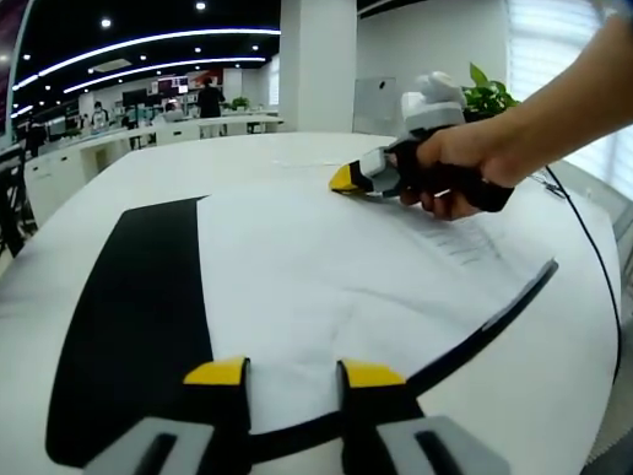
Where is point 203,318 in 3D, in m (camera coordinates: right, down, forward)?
(-0.069, 0.050, 0.142)

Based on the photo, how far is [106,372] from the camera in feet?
0.301

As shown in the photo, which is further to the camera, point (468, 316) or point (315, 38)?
point (315, 38)

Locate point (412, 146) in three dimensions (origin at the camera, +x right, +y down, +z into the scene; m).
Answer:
(0.097, -0.090, 0.234)

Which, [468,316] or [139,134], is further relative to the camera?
[139,134]

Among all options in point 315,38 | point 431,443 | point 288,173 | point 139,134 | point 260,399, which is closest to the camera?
point 431,443

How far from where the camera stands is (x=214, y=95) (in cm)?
365.4

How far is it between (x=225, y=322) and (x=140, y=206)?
0.259 m

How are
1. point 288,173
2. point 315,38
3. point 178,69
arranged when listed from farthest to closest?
point 178,69
point 315,38
point 288,173

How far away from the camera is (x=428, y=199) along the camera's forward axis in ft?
0.842

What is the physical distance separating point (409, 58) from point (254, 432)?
3.649 metres

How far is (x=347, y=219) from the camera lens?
26.4cm

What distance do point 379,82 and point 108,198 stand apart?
348.5 cm

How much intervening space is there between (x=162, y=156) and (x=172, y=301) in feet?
2.108

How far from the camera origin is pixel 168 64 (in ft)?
15.029

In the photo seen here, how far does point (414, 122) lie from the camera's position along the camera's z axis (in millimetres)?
226

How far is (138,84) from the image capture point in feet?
14.979

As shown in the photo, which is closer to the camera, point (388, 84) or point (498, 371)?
point (498, 371)

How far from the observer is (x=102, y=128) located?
3.655 m

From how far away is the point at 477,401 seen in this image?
0.319ft

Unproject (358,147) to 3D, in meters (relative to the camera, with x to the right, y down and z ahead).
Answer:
(0.134, -0.275, 0.756)

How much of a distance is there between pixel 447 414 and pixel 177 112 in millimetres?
4234

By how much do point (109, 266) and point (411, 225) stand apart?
0.296m
